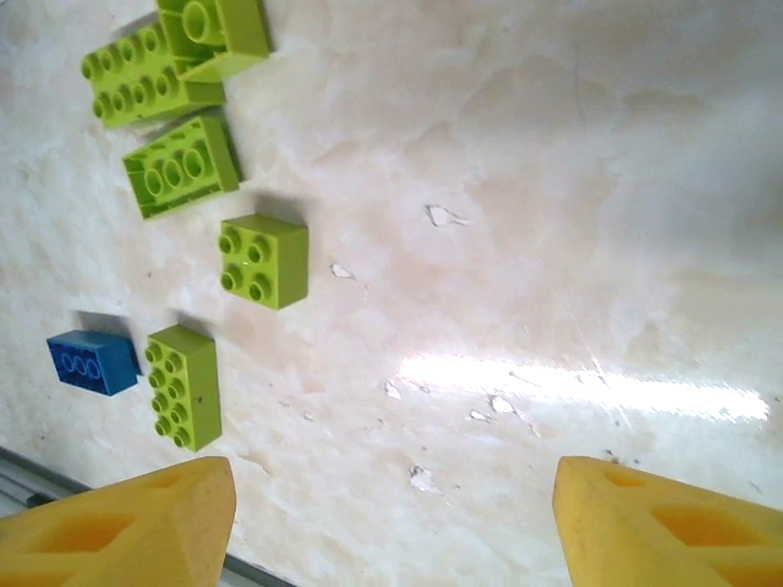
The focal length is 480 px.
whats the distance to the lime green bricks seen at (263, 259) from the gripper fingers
0.117 m

